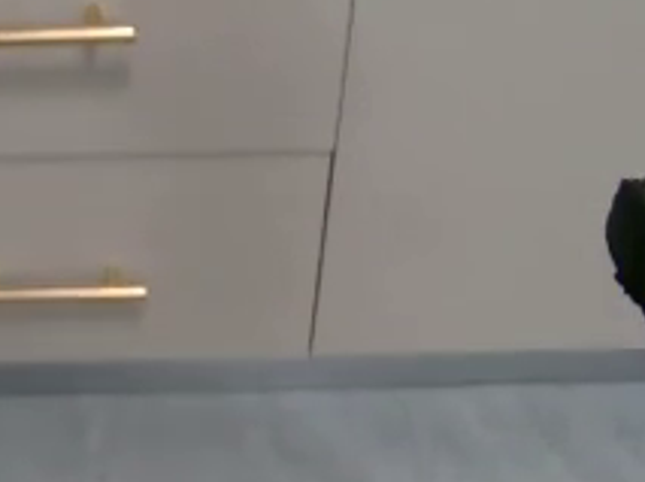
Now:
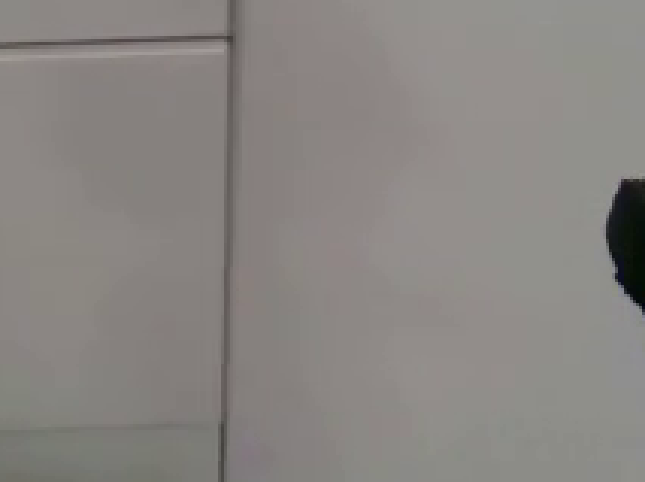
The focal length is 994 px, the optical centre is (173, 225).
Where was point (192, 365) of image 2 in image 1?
[315, 103]
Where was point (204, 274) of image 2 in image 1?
[335, 15]
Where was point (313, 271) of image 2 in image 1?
[411, 17]
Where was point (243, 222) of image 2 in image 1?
out of view
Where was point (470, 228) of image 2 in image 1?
out of view
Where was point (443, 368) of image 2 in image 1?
[498, 116]
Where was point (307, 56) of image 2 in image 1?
out of view
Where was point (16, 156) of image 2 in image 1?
out of view
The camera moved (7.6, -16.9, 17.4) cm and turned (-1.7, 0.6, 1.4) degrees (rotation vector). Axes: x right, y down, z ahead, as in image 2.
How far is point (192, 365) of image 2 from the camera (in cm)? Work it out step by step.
In image 1: (315, 103)
Lens distortion: small
Corrected for the turn = (315, 103) rotated by (1.7, -0.6, -1.4) degrees = (302, 70)
Parallax in y = 70 - 365 = -295 px
Pixels from centre = 70 - 225 = -155 px
Depth = (focal length * move down - pixels from centre * move ahead) / parallax = (994 * (-16.9) - (-155) * 17.4) / (-295) = (-16798.6 - (-2697)) / (-295) = -14101.6 / (-295) = 47.8 cm
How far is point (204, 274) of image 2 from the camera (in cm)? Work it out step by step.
In image 1: (335, 15)
Lens distortion: small
Corrected for the turn = (335, 15) rotated by (1.7, -0.6, -1.4) degrees = (320, -19)
Parallax in y = -19 - 274 = -293 px
Pixels from centre = -19 - 225 = -244 px
Depth = (focal length * move down - pixels from centre * move ahead) / parallax = (994 * (-16.9) - (-244) * 17.4) / (-293) = (-16798.6 - (-4245.6)) / (-293) = -12553 / (-293) = 42.8 cm
